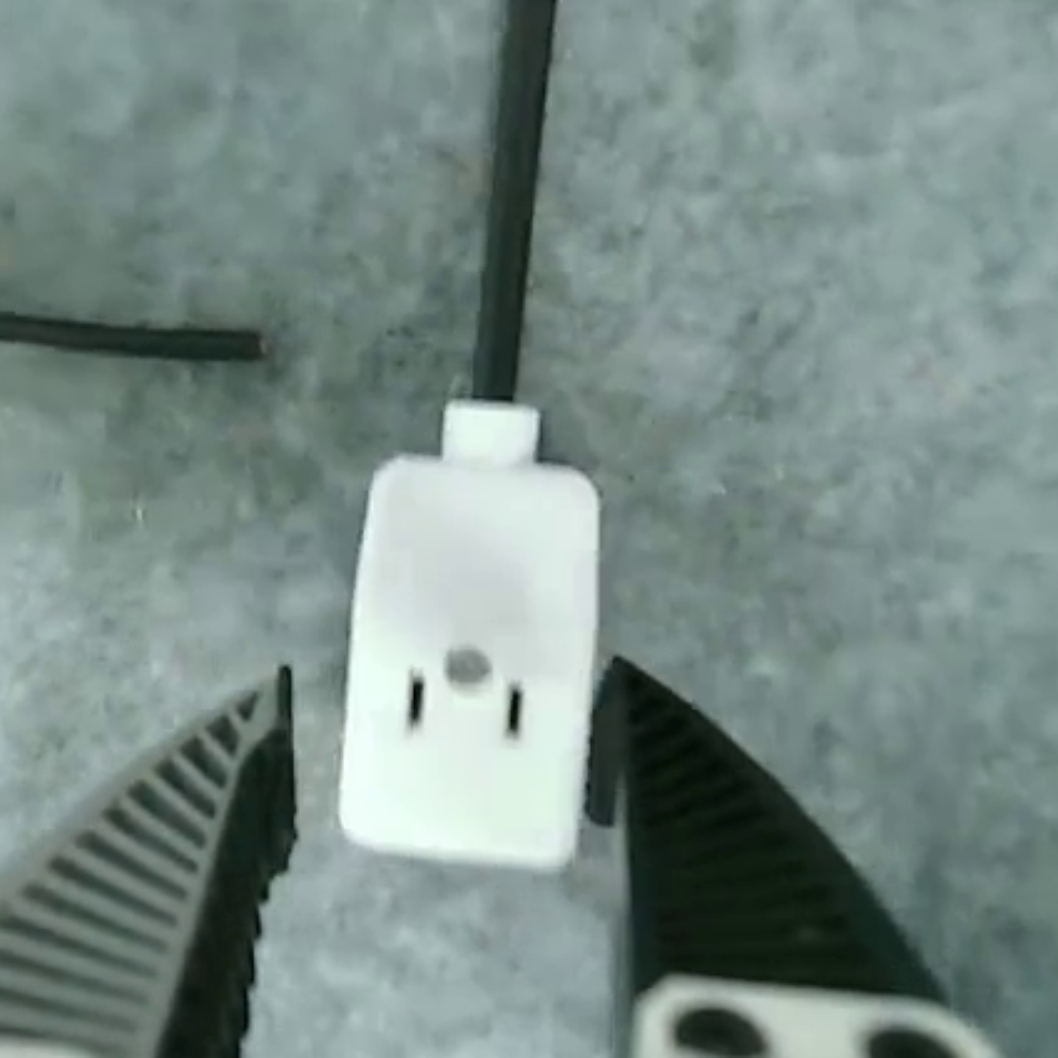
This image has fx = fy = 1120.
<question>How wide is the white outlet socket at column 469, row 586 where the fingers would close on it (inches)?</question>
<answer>1.1 inches.</answer>
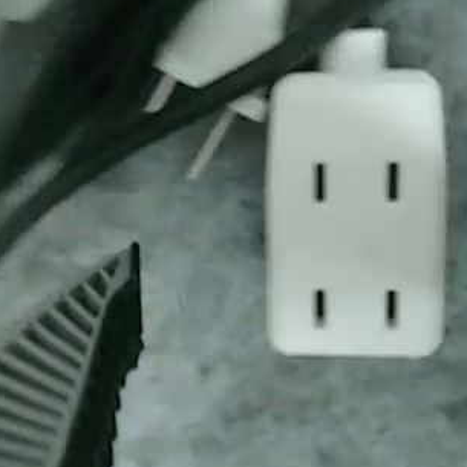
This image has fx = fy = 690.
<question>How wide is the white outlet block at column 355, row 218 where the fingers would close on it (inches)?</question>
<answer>1.2 inches.</answer>
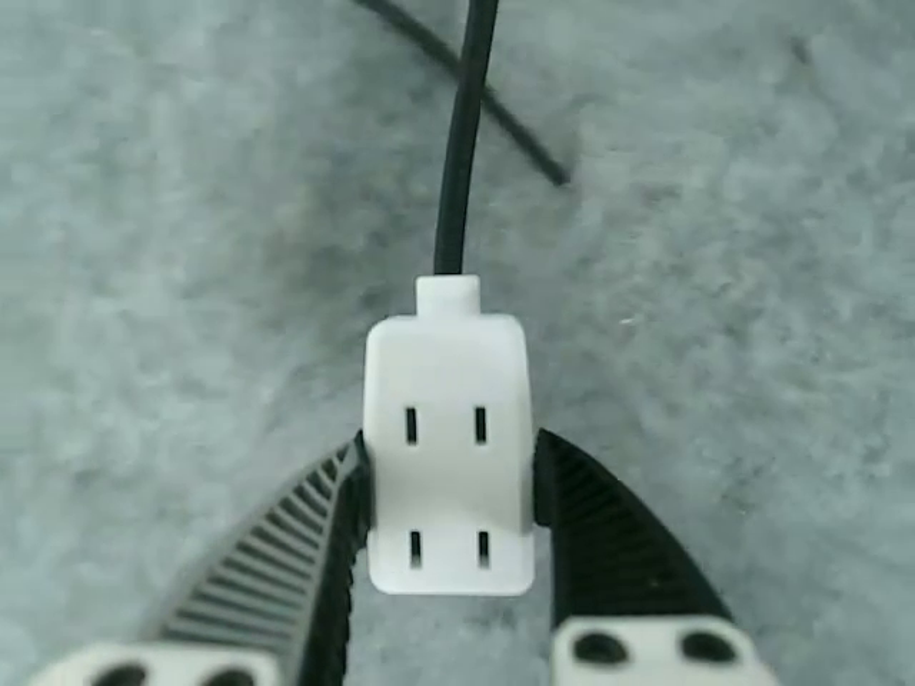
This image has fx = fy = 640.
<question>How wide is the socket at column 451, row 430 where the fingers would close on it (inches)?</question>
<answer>1.2 inches.</answer>
